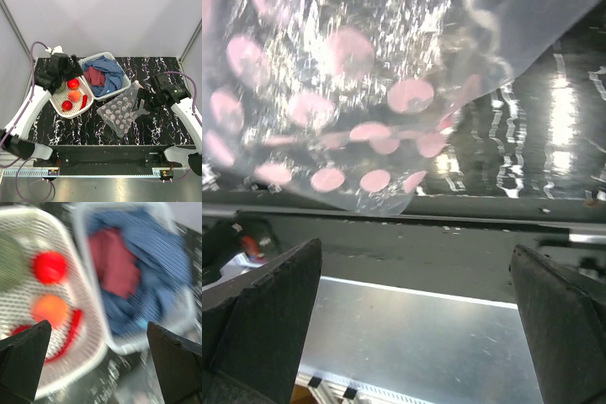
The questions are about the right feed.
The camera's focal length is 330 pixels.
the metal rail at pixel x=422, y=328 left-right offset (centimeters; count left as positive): -1.1
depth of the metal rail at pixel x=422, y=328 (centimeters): 54.4
